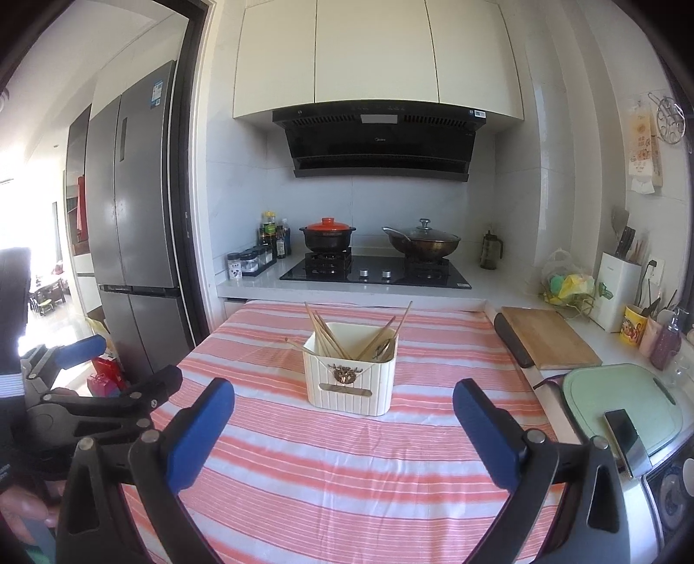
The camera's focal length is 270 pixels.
the depth at the surface at <374, 407>?
Roughly 17.9 inches.
Guess how far the surface at <485, 451> is from the lens.
Roughly 3.2 inches.
Distance from camera to the surface at <263, 224>: does it exceed 80 inches?
No.
In this picture, how far from the camera is the surface at <292, 240>?
Roughly 58.0 inches.
Quick check: how far is the surface at <374, 407> from the surface at <515, 179>?
Roughly 44.6 inches.
